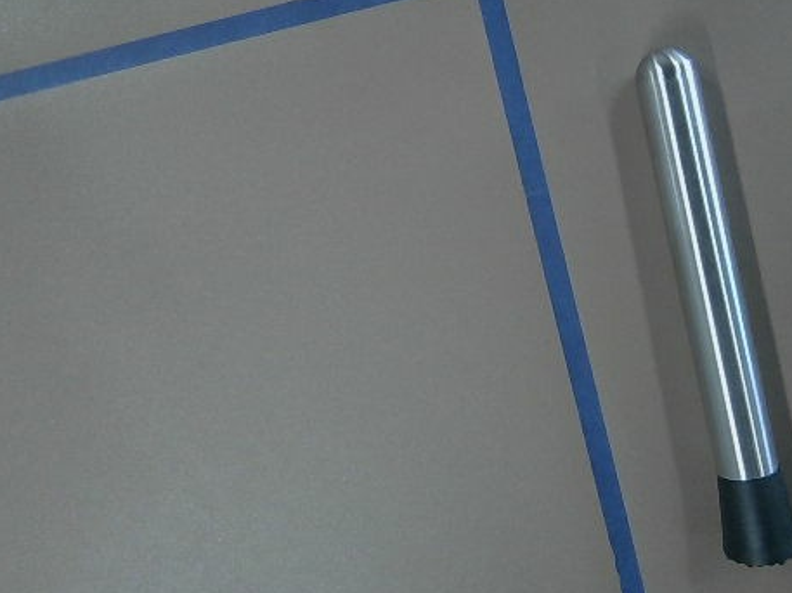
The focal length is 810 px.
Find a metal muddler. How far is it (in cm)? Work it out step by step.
Location: (761, 534)
Edge pixels: (653, 54), (767, 565)
Size in the image = √((767 − 653)² + (565 − 54)²) = 524 px
True size ≈ 20.7 cm
Distance = focal length × true size ÷ size in the image = 810 × 20.7 ÷ 524 = 32.0 cm
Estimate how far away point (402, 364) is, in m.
0.339
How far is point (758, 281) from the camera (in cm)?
33.7
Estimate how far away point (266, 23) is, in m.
0.326
